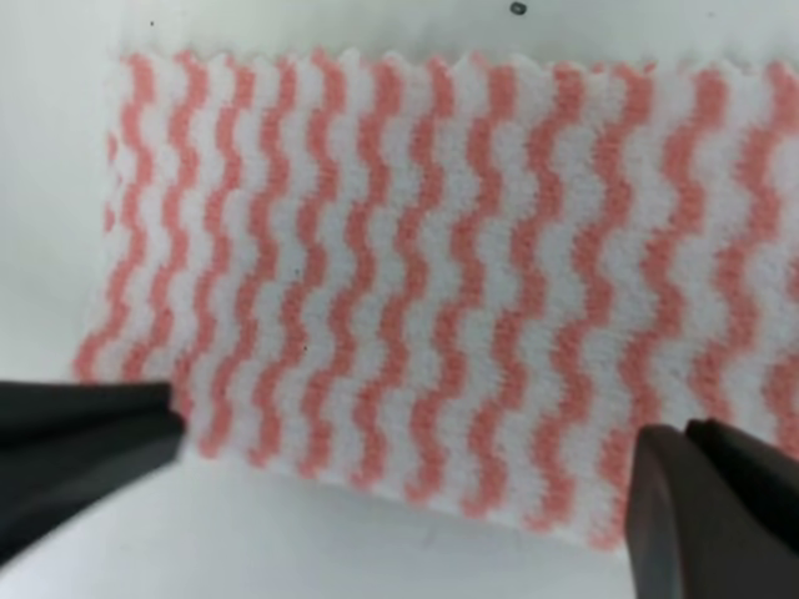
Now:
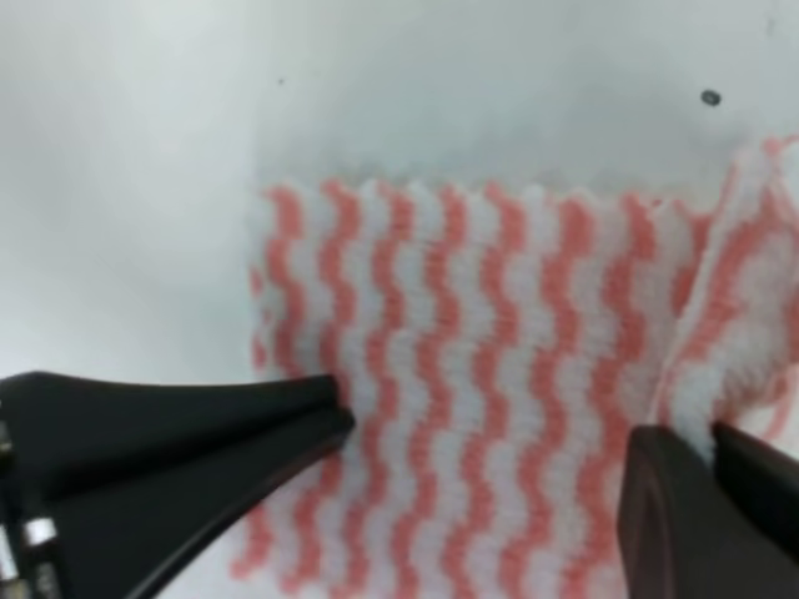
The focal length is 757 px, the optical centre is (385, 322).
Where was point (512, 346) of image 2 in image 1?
[331, 200]
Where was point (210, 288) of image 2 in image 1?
[76, 170]
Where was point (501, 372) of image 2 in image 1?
[321, 224]
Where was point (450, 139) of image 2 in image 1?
[291, 21]
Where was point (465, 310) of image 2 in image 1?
[293, 169]
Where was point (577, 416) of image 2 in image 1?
[384, 260]
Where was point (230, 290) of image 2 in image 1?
[94, 170]
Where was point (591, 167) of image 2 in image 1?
[409, 42]
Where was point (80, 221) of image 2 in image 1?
out of view
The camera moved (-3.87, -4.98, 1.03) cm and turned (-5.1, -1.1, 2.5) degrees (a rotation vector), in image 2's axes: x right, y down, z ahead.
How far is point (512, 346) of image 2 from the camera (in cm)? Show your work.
Match in image 1: (331, 200)
Lens distortion: small
Without the rotation = (331, 200) rotated by (5.1, 1.1, -2.5) degrees = (338, 132)
Disparity in y = 132 - 346 = -214 px
Pixels from centre = 132 - 322 = -190 px
Depth = (focal length * move down - pixels from centre * move ahead) / disparity = (757 * (-4.98) - (-190) * 1.03) / (-214) = (-3769.86 - (-195.7)) / (-214) = -3574.16 / (-214) = 16.7 cm
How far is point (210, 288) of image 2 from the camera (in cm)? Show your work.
Match in image 1: (76, 170)
Lens distortion: small
Without the rotation = (76, 170) rotated by (5.1, 1.1, -2.5) degrees = (79, 114)
Disparity in y = 114 - 288 = -174 px
Pixels from centre = 114 - 322 = -208 px
Depth = (focal length * move down - pixels from centre * move ahead) / disparity = (757 * (-4.98) - (-208) * 1.03) / (-174) = (-3769.86 - (-214.24)) / (-174) = -3555.62 / (-174) = 20.4 cm
